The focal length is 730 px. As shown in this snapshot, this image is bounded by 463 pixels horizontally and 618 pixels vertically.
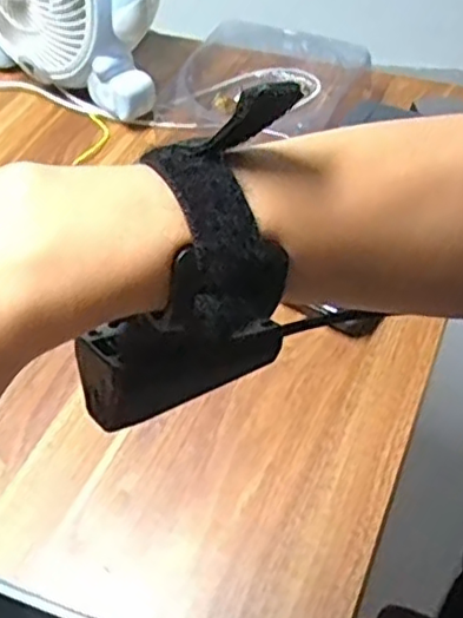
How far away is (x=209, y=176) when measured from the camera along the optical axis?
210 millimetres

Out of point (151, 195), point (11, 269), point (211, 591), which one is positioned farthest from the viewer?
point (211, 591)

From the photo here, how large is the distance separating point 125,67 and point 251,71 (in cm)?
13.9

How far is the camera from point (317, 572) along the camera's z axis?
0.42 metres

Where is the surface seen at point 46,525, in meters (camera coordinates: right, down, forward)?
(-0.109, 0.127, 0.448)

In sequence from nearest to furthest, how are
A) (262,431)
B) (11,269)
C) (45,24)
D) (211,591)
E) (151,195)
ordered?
(11,269) → (151,195) → (211,591) → (262,431) → (45,24)

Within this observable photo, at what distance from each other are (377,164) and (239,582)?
28.1 centimetres

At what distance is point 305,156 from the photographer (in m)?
0.23

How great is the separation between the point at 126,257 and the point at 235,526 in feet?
0.93

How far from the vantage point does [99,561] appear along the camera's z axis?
431 mm

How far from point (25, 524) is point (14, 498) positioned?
2.0cm

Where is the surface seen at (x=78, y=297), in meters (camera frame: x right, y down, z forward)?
(-0.040, -0.003, 0.195)

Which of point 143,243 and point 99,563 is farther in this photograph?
point 99,563

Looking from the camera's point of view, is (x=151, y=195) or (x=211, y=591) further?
(x=211, y=591)

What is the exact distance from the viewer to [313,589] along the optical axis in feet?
1.36

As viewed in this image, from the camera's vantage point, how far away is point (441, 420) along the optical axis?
1436 mm

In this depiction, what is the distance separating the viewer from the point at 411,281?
0.25 meters

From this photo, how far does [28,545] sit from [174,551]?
0.278ft

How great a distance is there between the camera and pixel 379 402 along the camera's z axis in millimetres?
488

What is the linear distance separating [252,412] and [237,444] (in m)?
0.02

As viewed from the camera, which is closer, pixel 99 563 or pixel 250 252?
pixel 250 252

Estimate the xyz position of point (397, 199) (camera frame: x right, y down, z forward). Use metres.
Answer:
(0.052, -0.034, 0.227)

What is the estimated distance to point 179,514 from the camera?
450 millimetres
